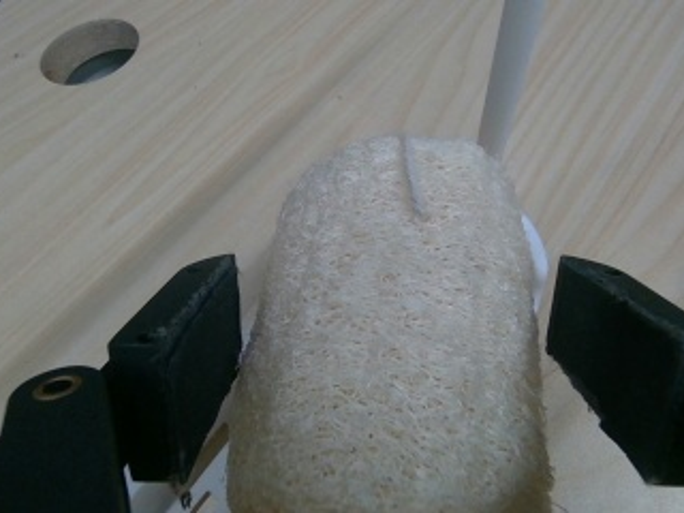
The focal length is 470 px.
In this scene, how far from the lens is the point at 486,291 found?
0.072 m

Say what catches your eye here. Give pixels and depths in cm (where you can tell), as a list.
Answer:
- tan loofah sponge (394, 343)
- stand (509, 75): 10.0 cm

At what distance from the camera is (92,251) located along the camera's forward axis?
0.174 metres

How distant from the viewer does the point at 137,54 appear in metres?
0.230

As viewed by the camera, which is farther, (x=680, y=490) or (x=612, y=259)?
(x=612, y=259)

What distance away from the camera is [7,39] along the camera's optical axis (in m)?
0.247

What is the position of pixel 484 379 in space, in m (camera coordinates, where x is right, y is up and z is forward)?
(0.020, -0.017, 0.065)

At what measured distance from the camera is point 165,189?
0.185 meters

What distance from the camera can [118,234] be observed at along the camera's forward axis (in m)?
0.177

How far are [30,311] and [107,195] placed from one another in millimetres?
51

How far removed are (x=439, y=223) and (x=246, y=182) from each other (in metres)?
0.109

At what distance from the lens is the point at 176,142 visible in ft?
0.649

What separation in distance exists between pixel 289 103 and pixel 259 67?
0.029 meters

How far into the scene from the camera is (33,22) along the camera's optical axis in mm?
253

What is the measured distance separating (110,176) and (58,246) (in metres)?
0.035

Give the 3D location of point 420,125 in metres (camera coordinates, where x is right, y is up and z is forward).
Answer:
(0.032, 0.054, 0.190)

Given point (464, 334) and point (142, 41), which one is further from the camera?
point (142, 41)

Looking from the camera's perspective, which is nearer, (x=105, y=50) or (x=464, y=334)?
(x=464, y=334)
